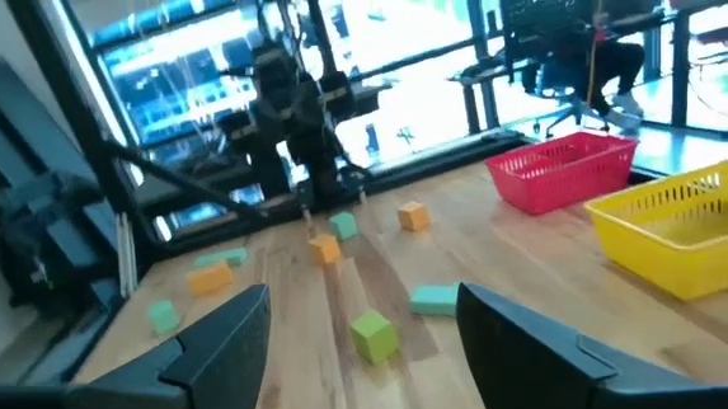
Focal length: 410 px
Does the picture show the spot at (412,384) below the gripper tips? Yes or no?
Yes.
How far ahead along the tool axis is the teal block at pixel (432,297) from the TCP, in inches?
Roughly 10.2 inches.
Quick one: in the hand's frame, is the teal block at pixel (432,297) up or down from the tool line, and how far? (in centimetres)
The up/down offset of the teal block at pixel (432,297) from the tool axis, in the gripper frame, is 14.7 centimetres down.
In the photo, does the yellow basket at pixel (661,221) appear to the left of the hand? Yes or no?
no
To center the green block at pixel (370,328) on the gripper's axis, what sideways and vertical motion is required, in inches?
To center the green block at pixel (370,328) on the tool axis, the gripper moves 1.0 inches to the right and 6.0 inches down.
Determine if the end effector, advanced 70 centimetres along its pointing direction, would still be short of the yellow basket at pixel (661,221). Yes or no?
no
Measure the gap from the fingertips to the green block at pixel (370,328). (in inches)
10.4 inches.
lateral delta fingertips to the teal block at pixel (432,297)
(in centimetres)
Approximately 9.0 centimetres to the right.
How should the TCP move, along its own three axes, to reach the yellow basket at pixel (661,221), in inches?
Shift 12.3 inches to the right, 3.0 inches down and 11.1 inches forward.
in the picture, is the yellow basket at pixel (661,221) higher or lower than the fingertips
The yellow basket at pixel (661,221) is higher in the picture.
